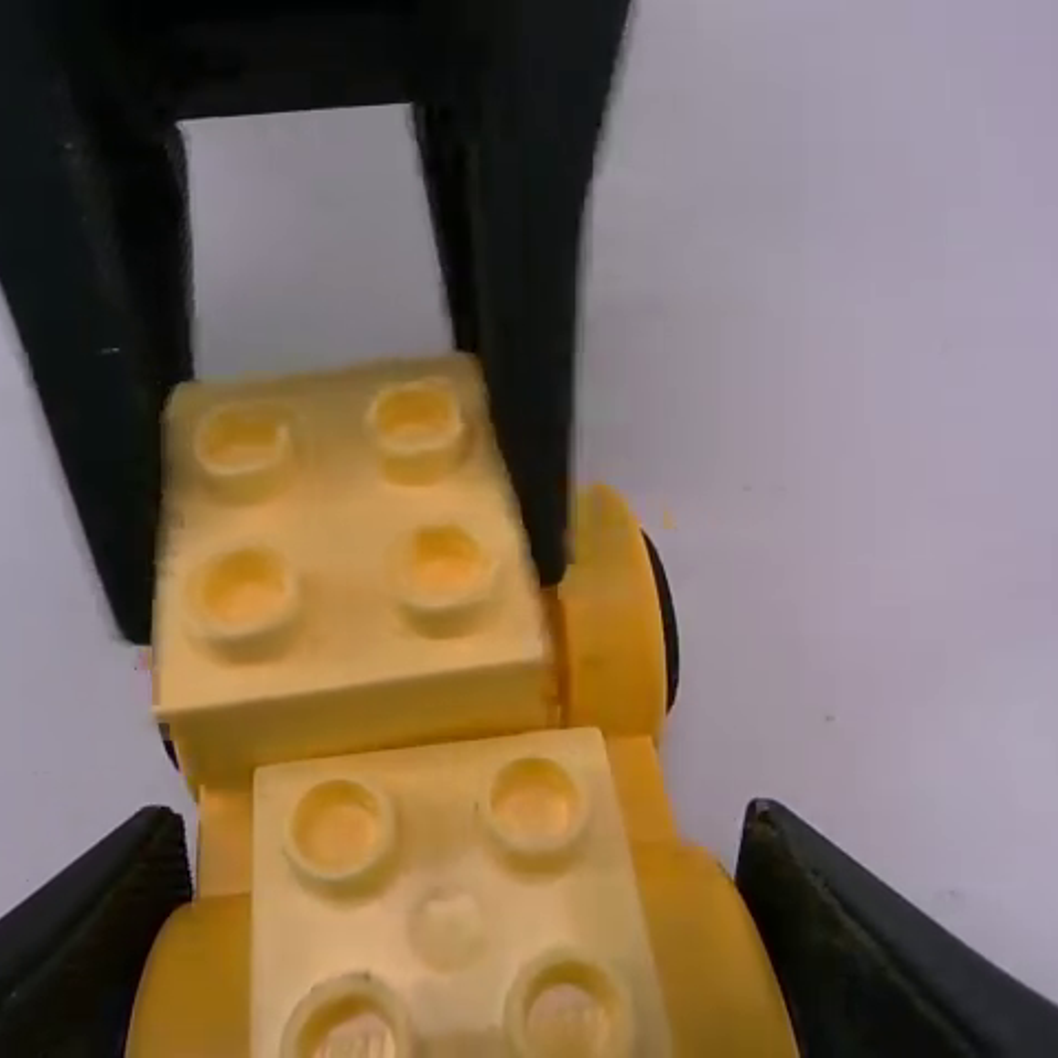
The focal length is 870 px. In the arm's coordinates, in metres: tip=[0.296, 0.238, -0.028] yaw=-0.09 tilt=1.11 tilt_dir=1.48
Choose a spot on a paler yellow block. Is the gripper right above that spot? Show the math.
Paler yellow block: pixel (444, 891)
Spot straight below the gripper: (460, 855)
Offset right in the image ~ -0.001 m
Offset up in the image ~ -0.011 m
Image right, in the arm's axes = (cos(yaw), sin(yaw)) = (cos(-0.09), sin(-0.09)) = (0.996, -0.090)
Image up, in the arm's axes = (-sin(yaw), cos(yaw)) = (0.090, 0.996)
Move = offset right * image right + offset up * image up = -0.001 * (0.996, -0.090) + (-0.011) * (0.090, 0.996) = (-0.002, -0.011) m
New position = tip + move = (0.296, 0.238) + (-0.002, -0.011) = (0.294, 0.227) m
Length of the move = sqrt((-0.002)**2 + (-0.011)**2) = 0.011 m
Lined up (within 0.02 m)? 0.011 < 0.02, so yes
